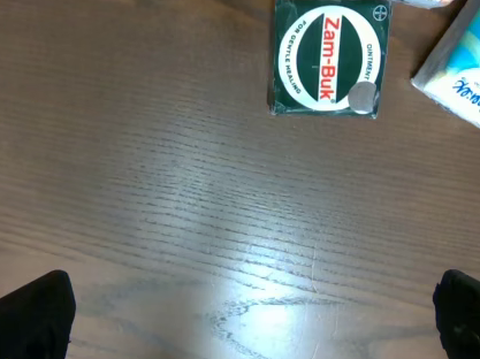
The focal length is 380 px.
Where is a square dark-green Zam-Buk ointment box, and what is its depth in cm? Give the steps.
Location: (330, 51)
Opposite edges: (274, 53), (385, 60)
Size in the image = √((385 - 274)² + (60 - 53)²) = 111 px
True size ≈ 5.9 cm
Distance from the camera = focal length × true size / size in the image = 380 × 5.9 / 111 = 20.2 cm
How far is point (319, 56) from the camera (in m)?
0.202
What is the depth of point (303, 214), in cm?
25.3
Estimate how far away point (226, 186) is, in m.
0.250
